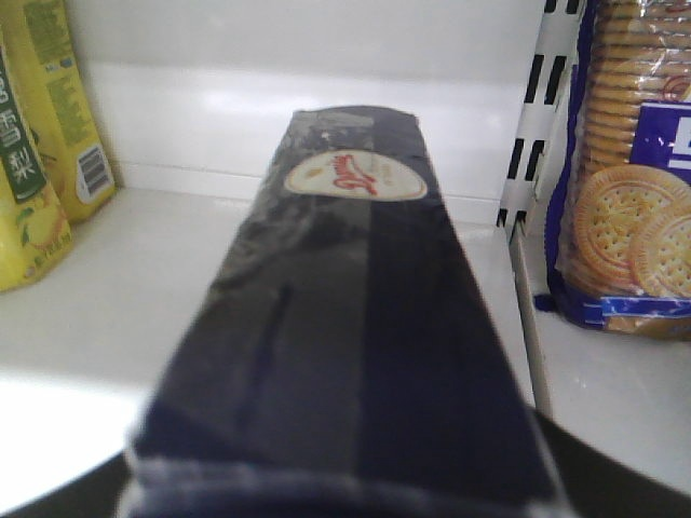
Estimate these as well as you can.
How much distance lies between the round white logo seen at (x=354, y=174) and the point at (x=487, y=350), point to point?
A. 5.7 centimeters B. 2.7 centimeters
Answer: A
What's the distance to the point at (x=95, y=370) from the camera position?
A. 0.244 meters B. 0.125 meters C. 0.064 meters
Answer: A
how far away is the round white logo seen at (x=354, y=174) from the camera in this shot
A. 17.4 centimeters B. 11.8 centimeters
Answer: B
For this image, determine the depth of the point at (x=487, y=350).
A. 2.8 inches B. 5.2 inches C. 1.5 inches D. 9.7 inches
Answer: A
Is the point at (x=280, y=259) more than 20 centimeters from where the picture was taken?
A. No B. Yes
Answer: A
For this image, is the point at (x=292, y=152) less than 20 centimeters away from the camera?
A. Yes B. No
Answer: A
